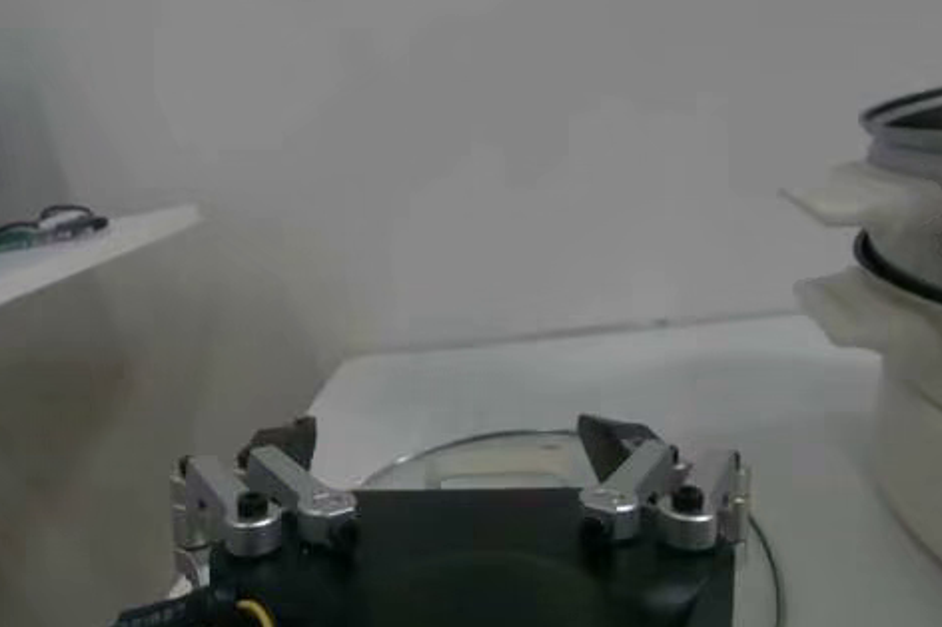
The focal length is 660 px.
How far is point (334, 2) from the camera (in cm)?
66.5
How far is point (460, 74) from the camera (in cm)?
65.8
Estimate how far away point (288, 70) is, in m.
0.69
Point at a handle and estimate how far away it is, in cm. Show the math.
Location: (863, 316)
Edge pixels: (809, 280), (927, 361)
Size in the image = sqrt((927 - 809)^2 + (361 - 280)^2) = 143 px
True size ≈ 7.2 cm
Distance = focal length * true size / size in the image = 660 * 7.2 / 143 = 33.2 cm
